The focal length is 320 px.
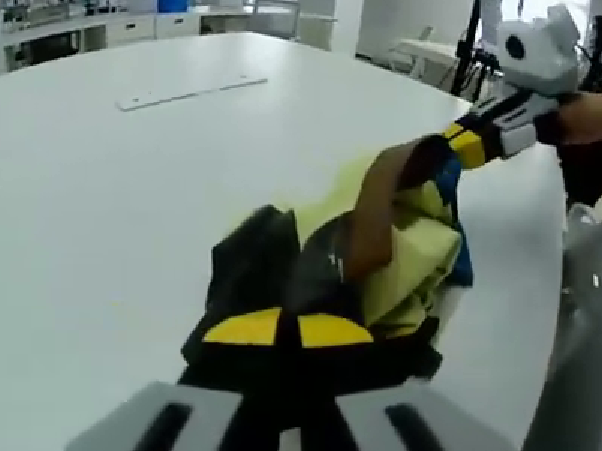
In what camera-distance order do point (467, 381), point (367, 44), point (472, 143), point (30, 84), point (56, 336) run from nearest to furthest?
point (56, 336) < point (467, 381) < point (472, 143) < point (30, 84) < point (367, 44)

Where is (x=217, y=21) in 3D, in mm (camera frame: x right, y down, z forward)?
(-804, -1956, 2526)

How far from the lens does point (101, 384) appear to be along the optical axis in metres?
0.134

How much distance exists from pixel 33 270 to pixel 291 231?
19.7cm

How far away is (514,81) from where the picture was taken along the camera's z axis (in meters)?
0.230

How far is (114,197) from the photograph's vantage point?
0.827 feet

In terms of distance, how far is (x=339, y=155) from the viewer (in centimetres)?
36.7

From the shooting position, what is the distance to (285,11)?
2330mm

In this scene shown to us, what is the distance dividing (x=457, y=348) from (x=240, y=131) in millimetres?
339

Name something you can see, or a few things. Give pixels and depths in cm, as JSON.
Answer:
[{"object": "garment", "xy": [369, 253], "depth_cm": 15.1}, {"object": "white table", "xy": [17, 215], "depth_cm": 20.5}]

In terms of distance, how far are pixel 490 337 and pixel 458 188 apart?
21.0 cm

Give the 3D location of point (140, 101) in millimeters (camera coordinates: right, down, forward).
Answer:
(-253, -188, 421)

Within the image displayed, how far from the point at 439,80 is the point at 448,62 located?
40.2cm

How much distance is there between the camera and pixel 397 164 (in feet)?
0.583

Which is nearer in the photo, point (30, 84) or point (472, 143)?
point (472, 143)

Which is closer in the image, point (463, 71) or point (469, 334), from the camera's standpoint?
point (469, 334)

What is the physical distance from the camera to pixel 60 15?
2127 mm

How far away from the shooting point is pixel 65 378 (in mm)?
128
